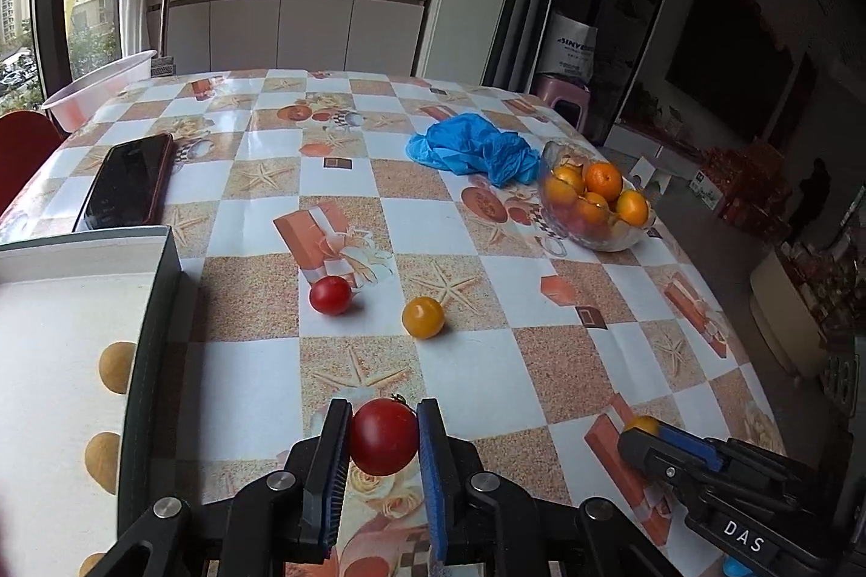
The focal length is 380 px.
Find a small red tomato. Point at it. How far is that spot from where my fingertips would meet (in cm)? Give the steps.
Where the fingertips would meet: at (384, 412), depth ≈ 13.1 cm
Small red tomato: at (332, 295), depth ≈ 20.0 cm
Ahead = object depth - fingertip depth = 20.0 - 13.1 = 6.9 cm
Right of the fingertips ≈ -2.8 cm
Down from the fingertips ≈ -4.5 cm
Straight-line distance = √(ahead² + right² + down²) = √(6.9² + (-2.8)² + (-4.5)²) = 8.7 cm
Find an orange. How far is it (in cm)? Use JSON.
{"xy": [604, 180], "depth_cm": 29.3}
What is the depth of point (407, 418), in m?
0.113
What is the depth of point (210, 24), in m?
1.028
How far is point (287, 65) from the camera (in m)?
1.268
